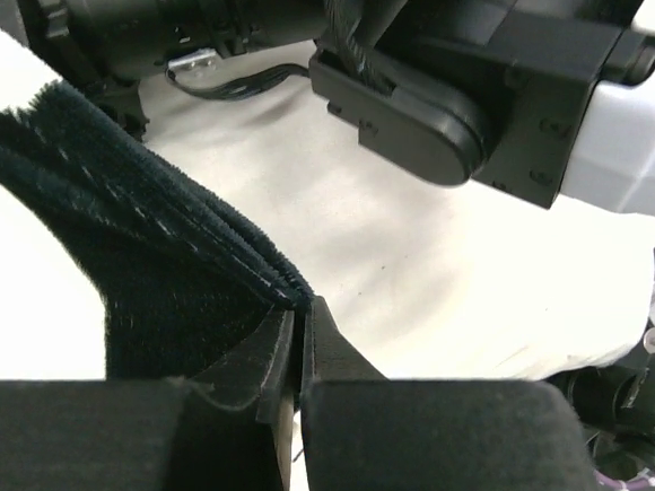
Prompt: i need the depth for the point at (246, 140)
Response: approximately 236 mm

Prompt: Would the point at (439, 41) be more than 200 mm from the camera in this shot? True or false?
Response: false

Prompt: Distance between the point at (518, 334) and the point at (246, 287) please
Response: approximately 198 mm

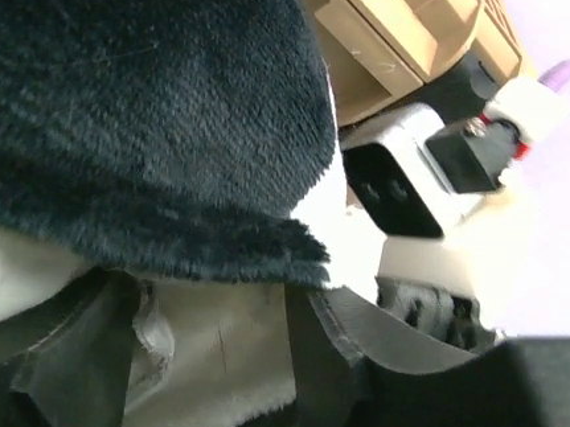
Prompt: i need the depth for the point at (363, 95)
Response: approximately 339 mm

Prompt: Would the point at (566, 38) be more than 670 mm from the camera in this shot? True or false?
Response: false

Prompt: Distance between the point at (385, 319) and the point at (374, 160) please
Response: approximately 91 mm

